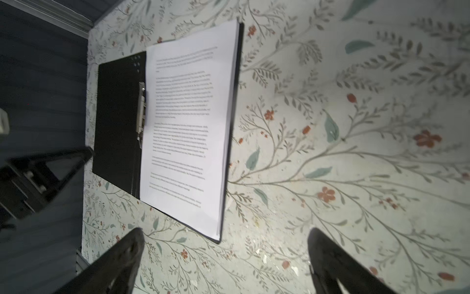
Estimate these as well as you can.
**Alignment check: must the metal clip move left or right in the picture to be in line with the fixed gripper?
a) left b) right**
b) right

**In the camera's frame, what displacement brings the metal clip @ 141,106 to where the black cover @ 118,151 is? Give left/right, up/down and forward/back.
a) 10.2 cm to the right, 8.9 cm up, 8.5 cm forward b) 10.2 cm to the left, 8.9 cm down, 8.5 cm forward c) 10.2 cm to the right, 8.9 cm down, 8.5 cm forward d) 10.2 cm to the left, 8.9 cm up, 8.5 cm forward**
b) 10.2 cm to the left, 8.9 cm down, 8.5 cm forward

